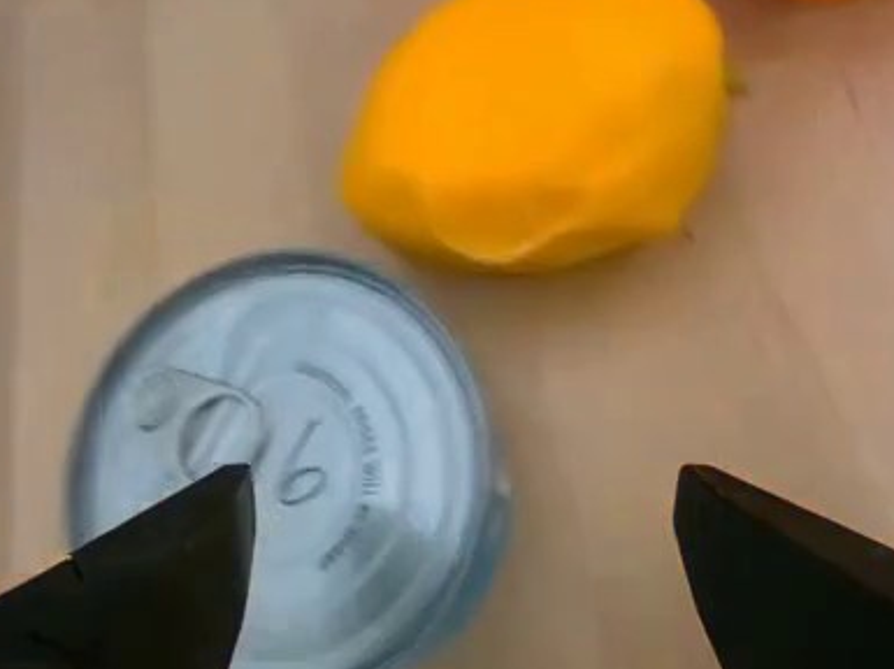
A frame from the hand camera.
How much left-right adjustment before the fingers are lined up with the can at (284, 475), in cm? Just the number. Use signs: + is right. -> -3.0
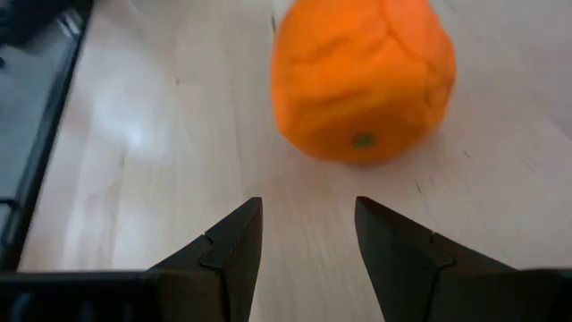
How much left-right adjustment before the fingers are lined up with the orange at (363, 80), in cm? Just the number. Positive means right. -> 1.4
